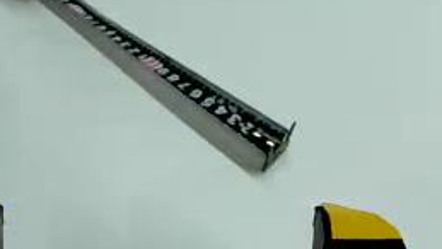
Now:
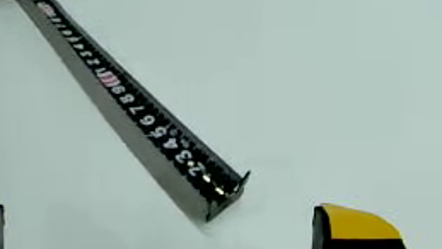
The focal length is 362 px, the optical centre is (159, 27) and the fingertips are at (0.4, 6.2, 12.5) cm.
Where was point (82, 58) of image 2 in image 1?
[124, 48]
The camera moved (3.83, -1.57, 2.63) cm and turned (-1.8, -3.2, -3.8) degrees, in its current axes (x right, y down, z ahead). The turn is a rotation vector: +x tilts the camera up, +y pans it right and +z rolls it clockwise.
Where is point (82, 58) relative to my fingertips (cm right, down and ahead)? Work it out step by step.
In image 1: (124, 48)
Lens distortion: small
Without the rotation = (124, 48) rotated by (1.8, 3.2, 3.8) degrees = (143, 35)
Shift in x = 143 − 82 = 61 px
Pixels from centre = 143 − 159 = -16 px
Depth = (focal length × move right − pixels from centre × move ahead) / shift = (362 × 3.83 − (-16) × 2.63) / 61 = (1386.46 − (-42.08)) / 61 = 1428.54 / 61 = 23.4 cm
Right of the camera = (x − centre x) × depth / focal length = (82 − 159) × 23.4 / 362 = -5.0 cm
Down from the camera = (y − centre y) × depth / focal length = (58 − 27) × 23.4 / 362 = 2.0 cm
Offset = (right, down, depth) − fingertips = (-5.0, 2.0, 23.4) − (0.4, 6.2, 12.5) = (-5.4, -4.2, 10.9) cm
Would the fingertips close on that exact spot? no
